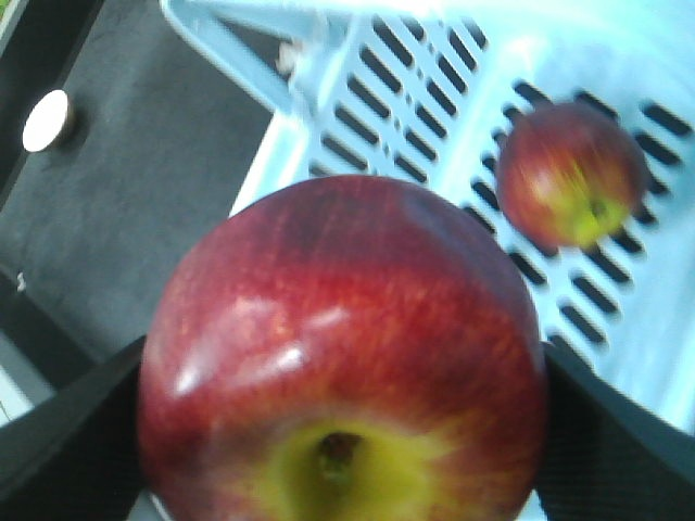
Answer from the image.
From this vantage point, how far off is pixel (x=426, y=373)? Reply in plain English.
81 millimetres, roughly.

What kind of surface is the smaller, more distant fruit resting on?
A light blue slotted plastic basket

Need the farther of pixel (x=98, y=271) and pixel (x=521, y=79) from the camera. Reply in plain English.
Pixel (x=98, y=271) sits farther back.

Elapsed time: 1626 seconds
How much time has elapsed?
1626 seconds

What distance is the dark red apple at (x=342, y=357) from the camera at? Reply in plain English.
It's about 80 millimetres away.

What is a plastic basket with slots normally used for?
It is normally used for holding, carrying or storing things.

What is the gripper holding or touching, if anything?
A red apple

